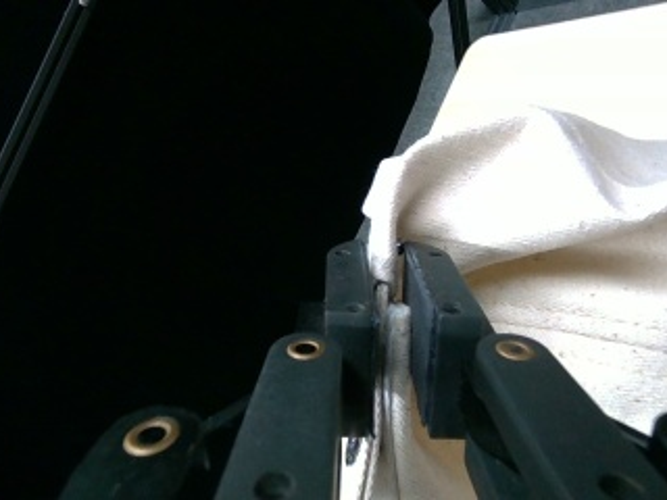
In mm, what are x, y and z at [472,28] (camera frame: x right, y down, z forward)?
(473, -758, 1526)

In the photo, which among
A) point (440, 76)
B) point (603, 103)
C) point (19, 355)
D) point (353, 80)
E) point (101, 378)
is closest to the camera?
point (603, 103)

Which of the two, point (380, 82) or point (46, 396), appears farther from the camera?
point (380, 82)

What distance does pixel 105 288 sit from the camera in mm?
1070

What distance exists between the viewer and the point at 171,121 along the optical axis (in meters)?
1.06

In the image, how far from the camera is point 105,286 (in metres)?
1.07

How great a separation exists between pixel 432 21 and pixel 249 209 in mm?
878

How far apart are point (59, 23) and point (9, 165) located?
0.967ft

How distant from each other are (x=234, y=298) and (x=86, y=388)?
0.41 meters

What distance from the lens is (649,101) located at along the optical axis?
15.09 inches

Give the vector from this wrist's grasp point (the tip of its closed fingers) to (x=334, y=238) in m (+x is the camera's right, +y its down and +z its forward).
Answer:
(-0.007, -0.042, 1.290)

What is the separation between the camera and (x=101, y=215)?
102.4 centimetres

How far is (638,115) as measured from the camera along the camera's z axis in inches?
15.22

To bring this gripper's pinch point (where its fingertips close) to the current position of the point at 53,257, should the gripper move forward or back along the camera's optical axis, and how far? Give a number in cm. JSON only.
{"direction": "forward", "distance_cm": 88.0}

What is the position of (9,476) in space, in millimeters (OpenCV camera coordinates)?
(-760, 531, 1077)

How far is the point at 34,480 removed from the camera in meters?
1.11

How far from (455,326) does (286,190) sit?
122.1 cm

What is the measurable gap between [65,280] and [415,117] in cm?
109.6

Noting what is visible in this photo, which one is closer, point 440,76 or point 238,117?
point 238,117

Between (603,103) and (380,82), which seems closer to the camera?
(603,103)

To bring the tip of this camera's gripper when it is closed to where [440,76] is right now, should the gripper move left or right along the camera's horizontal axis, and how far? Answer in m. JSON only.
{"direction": "right", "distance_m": 0.337}

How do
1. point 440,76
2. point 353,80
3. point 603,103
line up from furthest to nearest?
point 440,76 → point 353,80 → point 603,103

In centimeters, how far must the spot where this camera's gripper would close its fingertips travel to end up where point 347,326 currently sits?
3.7

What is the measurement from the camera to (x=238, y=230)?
1.22 meters

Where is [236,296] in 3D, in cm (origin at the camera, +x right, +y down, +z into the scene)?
(-26.7, 13.0, 126.0)

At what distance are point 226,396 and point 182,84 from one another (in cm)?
85.3

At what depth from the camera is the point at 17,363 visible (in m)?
1.01
